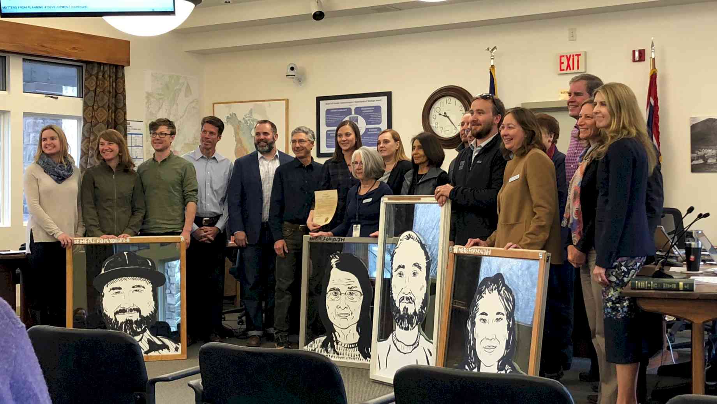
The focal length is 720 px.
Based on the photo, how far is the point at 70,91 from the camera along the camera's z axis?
7.93 m

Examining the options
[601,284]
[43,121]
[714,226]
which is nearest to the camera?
[601,284]

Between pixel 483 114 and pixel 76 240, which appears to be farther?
pixel 76 240

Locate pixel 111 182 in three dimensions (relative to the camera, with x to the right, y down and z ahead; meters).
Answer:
(-1.79, -0.14, 5.23)

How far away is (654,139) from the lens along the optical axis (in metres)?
6.58

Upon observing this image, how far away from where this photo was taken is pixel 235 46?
29.1 feet

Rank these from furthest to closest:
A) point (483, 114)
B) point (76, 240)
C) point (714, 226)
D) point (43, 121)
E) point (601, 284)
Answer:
point (43, 121) > point (714, 226) > point (76, 240) > point (483, 114) > point (601, 284)

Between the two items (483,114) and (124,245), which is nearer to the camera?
(483,114)

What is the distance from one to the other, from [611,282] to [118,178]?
3.55 metres

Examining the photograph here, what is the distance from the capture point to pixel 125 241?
194 inches

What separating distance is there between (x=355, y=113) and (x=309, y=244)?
149 inches

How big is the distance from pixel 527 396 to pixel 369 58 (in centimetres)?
699

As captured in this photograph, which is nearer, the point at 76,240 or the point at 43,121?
the point at 76,240

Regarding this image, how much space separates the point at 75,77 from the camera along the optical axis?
7.98 m

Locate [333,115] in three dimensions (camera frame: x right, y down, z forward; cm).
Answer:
(-29, -101, 848)

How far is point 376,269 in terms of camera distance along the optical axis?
436 centimetres

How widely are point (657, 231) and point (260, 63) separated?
5646 millimetres

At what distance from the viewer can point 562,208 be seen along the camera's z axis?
421 centimetres

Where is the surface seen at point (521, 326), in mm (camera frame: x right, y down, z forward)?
(754, 574, 3342)

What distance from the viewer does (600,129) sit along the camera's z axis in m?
3.46

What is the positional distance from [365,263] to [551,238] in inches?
51.1

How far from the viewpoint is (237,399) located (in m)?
2.12

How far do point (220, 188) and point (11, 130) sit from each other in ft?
9.83
